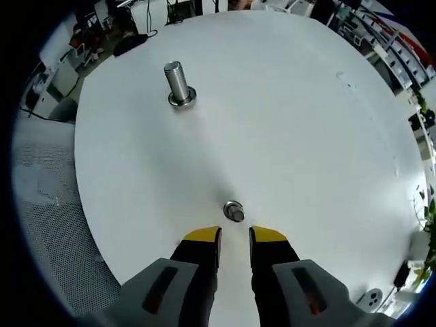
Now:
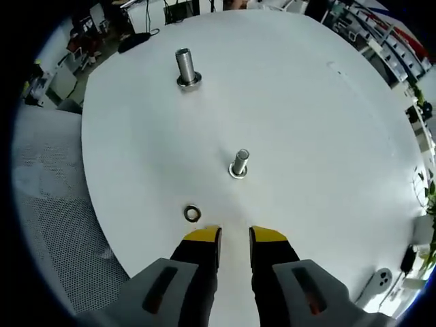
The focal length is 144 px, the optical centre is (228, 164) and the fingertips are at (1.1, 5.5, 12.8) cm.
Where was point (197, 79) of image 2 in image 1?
[191, 97]
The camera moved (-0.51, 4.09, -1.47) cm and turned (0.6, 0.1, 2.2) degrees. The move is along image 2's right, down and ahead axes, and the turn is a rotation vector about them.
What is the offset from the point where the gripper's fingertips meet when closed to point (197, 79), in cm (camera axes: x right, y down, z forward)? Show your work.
In image 1: (191, 97)
Lens distortion: too large to triangulate
Estimated depth ≈ 18.0 cm
Right of the camera ≈ -4.5 cm
Down from the camera ≈ -12.3 cm
From the fingertips = (right, down, depth) - fingertips = (-4.5, -12.3, 18.0) - (1.1, 5.5, 12.8) = (-5.6, -17.8, 5.2) cm
Between the fingers? no
